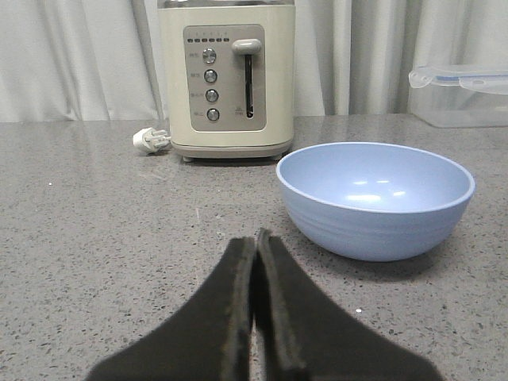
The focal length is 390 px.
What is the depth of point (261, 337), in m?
0.095
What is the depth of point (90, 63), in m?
0.656
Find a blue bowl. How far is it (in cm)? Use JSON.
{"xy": [371, 202], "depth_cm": 32.9}
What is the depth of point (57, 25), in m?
0.635
